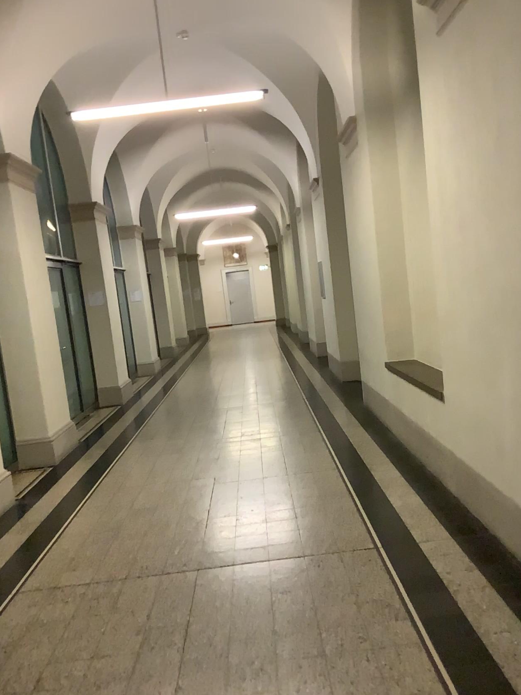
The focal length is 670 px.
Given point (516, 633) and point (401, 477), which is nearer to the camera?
point (516, 633)

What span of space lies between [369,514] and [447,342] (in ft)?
3.94

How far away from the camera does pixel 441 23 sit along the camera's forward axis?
3626 millimetres

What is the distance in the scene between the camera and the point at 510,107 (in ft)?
9.26

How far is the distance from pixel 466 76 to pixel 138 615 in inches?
123

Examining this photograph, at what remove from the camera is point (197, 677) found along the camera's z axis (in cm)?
265

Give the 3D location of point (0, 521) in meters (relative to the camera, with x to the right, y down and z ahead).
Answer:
(-1.83, 1.22, 4.70)

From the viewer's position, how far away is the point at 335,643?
2791mm

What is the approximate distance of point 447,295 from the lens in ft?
13.1

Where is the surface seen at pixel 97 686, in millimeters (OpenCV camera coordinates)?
(-653, 1360, 2660)

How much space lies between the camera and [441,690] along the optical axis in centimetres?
238

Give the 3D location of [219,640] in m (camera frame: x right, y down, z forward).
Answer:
(-0.18, 1.29, 2.92)

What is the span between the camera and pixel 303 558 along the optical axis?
370 cm

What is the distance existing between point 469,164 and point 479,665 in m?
2.34

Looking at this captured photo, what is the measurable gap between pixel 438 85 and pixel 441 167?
0.45 metres

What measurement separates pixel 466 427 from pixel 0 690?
2760 mm

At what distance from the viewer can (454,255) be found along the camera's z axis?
3.84 meters

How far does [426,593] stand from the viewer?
311 centimetres

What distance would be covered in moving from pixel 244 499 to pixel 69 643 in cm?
195
